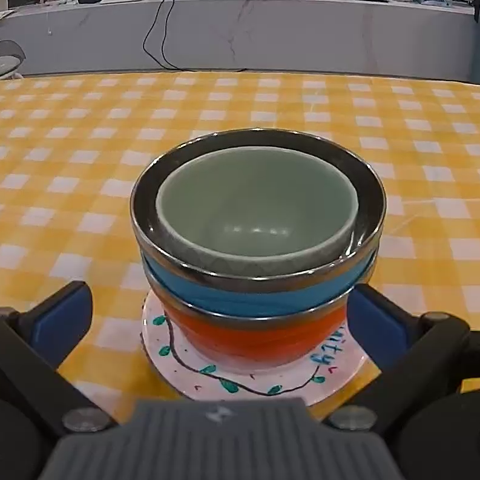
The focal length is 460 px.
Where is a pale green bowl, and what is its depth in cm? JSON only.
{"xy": [236, 211], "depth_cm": 25.0}
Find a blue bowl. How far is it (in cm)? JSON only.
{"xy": [233, 304], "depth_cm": 18.6}
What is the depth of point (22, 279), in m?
0.340
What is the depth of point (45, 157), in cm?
50.5
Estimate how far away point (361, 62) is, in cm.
176.6
